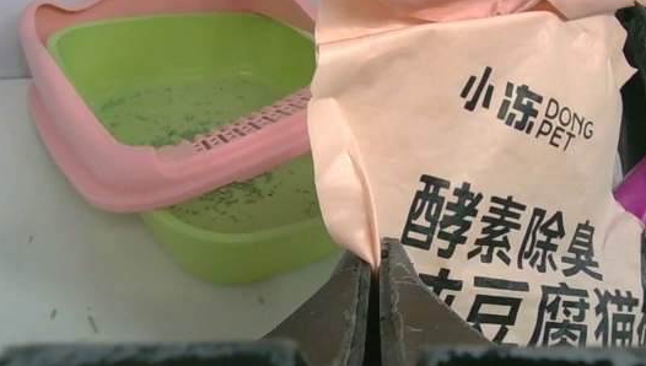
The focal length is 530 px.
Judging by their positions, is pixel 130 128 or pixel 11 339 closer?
pixel 11 339

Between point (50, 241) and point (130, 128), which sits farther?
point (130, 128)

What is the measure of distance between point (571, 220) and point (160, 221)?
27.8cm

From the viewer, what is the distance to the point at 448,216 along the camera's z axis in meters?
0.15

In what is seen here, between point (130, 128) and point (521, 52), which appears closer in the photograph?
point (521, 52)

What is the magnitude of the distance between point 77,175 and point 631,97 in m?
0.38

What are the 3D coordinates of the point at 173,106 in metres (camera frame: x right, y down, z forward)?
(-0.162, -0.084, 0.602)

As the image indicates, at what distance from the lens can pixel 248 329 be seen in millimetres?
403

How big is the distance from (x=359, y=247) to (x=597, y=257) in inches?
4.63

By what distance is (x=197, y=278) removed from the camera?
432mm

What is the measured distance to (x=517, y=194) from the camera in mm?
162

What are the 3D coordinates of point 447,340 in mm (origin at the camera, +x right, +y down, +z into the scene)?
(19, 24, 78)

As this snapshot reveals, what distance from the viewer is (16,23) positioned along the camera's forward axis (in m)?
0.59

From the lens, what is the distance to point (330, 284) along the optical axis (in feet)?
0.35

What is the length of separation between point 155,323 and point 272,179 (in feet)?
0.63

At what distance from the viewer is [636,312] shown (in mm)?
200

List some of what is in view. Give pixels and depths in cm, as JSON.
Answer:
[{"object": "bag", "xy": [498, 135], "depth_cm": 15.2}]

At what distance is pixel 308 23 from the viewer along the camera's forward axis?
514 millimetres
